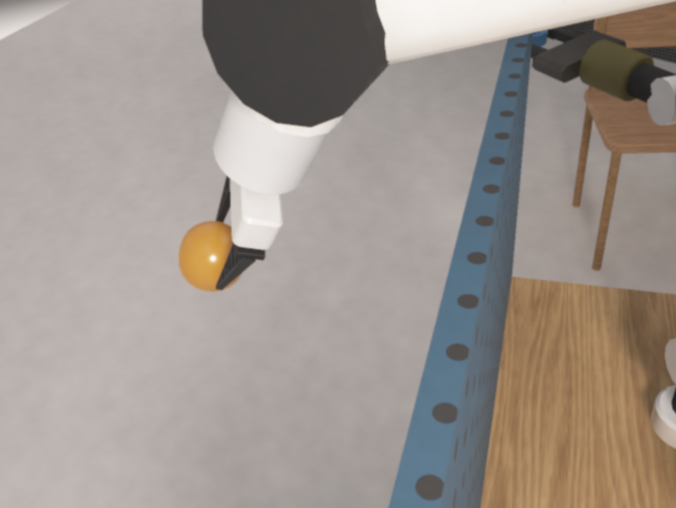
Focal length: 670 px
Question: Which is further off, pixel 256,17 or pixel 518,49?
Answer: pixel 518,49

Question: Depth-wise, which is further back, pixel 661,369 or pixel 470,16?
Answer: pixel 661,369

Question: What's the distance to pixel 580,304 from the camera position, in millimetres?
Answer: 969 mm

Question: Give me the depth of pixel 166,446. I need it in millimetres.
Answer: 1763 mm

Question: From pixel 580,304, how far is pixel 518,49, in millimetres?
Answer: 449 mm

Question: Please tell me the depth of pixel 588,389 as seen from the camera. I need it in millimetres.
Answer: 844 mm

Question: Can you measure pixel 166,446 to pixel 661,369, in millimetres?
Answer: 1302 mm

